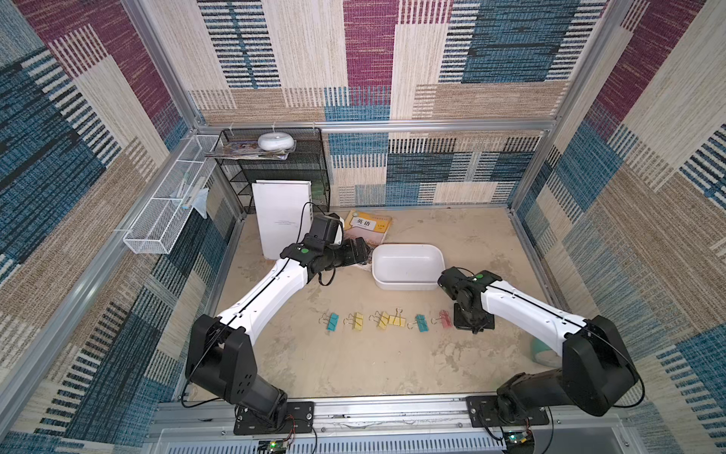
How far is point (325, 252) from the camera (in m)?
0.682
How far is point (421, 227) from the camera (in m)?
1.167
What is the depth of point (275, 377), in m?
0.818
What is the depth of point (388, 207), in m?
1.260
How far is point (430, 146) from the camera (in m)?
1.054
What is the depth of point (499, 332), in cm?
89.0
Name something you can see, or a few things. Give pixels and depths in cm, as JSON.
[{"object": "black wire mesh shelf", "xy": [306, 162], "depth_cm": 110.0}, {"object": "white round device", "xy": [273, 141], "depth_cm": 87.6}, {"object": "magazine on shelf top", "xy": [250, 150], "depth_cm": 92.0}]
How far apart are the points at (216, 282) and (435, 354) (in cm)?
81.1
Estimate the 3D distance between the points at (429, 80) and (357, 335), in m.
0.806
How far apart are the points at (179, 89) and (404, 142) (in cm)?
72.0
